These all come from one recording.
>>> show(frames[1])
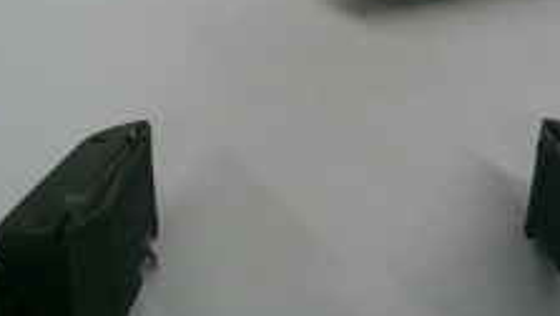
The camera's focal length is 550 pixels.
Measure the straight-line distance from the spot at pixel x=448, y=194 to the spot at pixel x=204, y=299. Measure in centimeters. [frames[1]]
~5.2 centimeters
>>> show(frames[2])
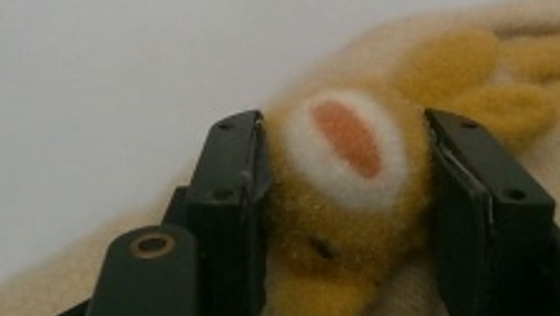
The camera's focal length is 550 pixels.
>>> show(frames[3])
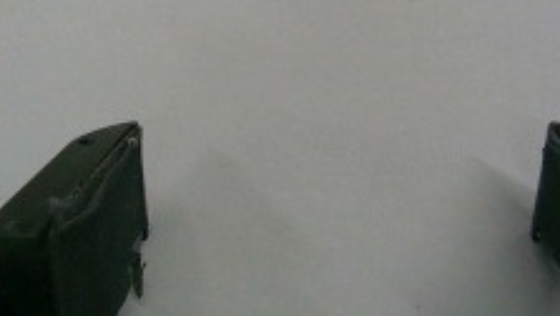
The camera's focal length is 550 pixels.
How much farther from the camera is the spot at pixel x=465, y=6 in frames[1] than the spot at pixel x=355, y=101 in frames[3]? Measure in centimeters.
2.4 centimeters
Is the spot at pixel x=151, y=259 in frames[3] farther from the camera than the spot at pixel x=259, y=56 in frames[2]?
Nope
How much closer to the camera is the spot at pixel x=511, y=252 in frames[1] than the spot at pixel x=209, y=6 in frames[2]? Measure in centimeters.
10.0 centimeters
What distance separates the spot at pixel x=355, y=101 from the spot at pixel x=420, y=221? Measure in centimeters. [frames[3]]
~2.6 centimeters
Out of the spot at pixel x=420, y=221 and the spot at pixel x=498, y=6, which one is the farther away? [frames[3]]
The spot at pixel x=498, y=6
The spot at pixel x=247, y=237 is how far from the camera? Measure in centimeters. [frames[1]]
~10.8 centimeters
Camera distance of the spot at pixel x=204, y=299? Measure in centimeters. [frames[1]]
~10.4 centimeters
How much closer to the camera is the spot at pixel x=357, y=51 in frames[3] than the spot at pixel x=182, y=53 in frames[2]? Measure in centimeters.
8.4 centimeters
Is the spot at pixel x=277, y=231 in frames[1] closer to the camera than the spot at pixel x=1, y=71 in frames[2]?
Yep
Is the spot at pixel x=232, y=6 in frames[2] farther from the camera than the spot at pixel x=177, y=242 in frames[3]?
Yep
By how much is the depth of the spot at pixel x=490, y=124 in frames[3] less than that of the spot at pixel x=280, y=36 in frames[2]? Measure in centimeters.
9.6 centimeters
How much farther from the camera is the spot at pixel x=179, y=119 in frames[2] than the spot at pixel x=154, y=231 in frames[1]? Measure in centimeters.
7.7 centimeters
